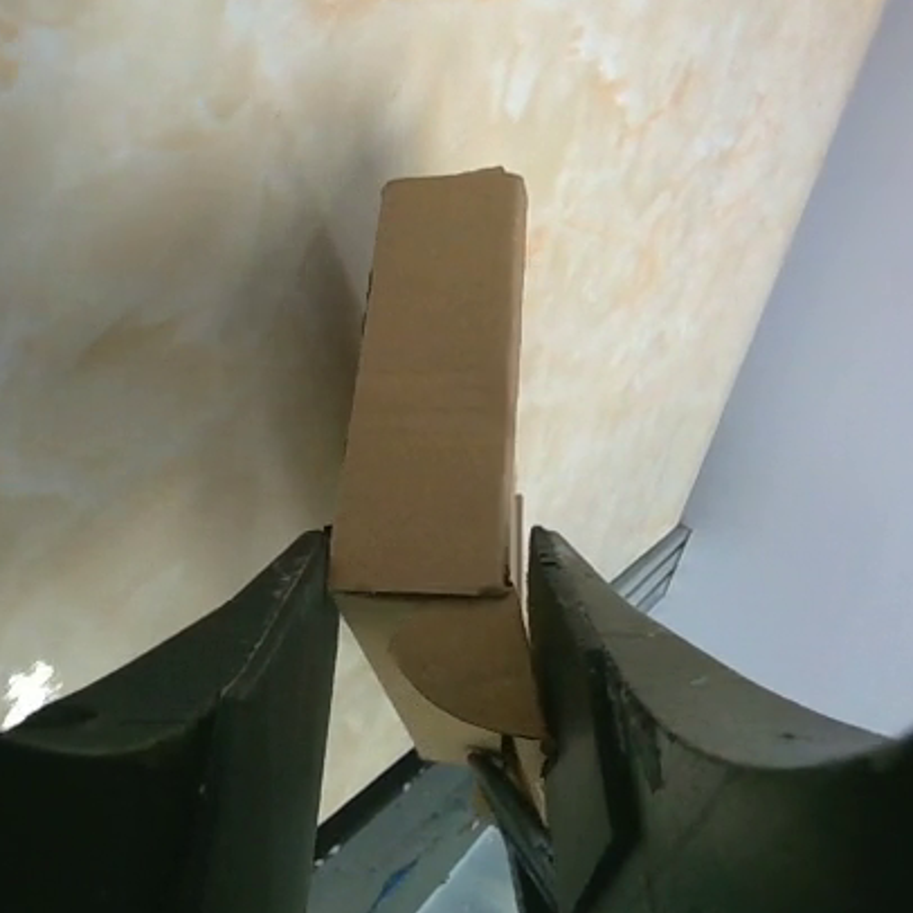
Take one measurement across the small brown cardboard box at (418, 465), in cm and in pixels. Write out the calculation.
Real size ≈ 2.6 cm
Edges: (346, 468), (512, 463)
Size in pixels = √((512 − 346)² + (468 − 463)²) = 166 px
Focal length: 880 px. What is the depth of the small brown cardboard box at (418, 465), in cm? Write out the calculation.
Depth = focal length × real size / size in pixels = 880 × 2.6 / 166 = 13.8 cm
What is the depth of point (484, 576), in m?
0.130
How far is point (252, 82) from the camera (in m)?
0.143
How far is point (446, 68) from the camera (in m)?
0.188
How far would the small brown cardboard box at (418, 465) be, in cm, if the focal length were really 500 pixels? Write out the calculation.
Depth = focal length × real size / size in pixels = 500 × 2.6 / 166 = 7.8 cm
